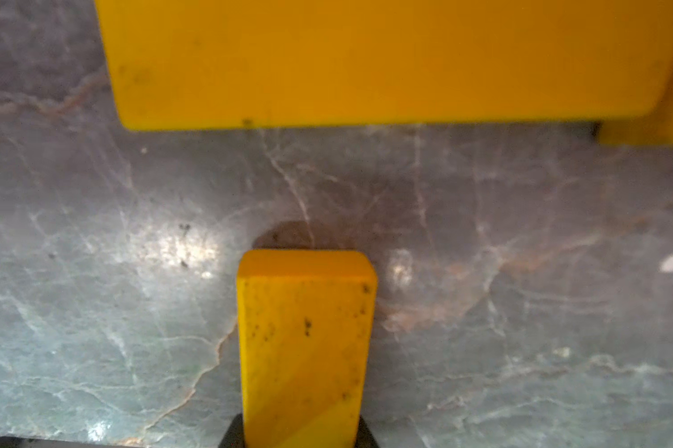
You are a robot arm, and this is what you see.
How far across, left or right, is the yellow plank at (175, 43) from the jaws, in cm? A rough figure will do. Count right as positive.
-2
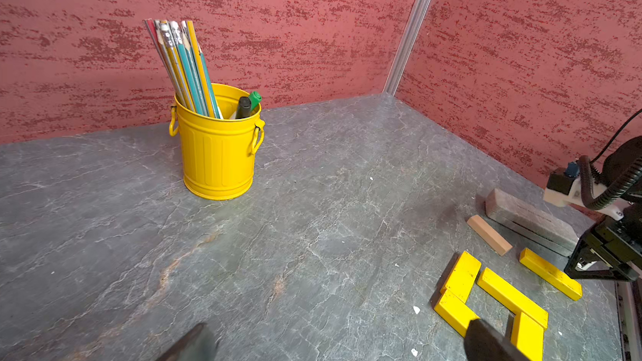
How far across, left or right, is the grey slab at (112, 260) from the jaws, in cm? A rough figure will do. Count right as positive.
-23
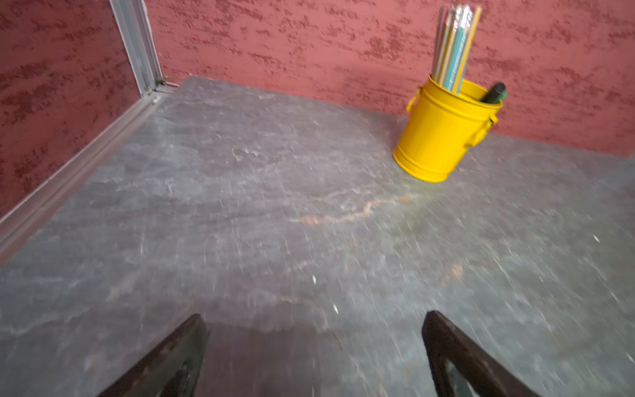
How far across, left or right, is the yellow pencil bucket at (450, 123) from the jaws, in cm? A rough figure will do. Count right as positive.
+17
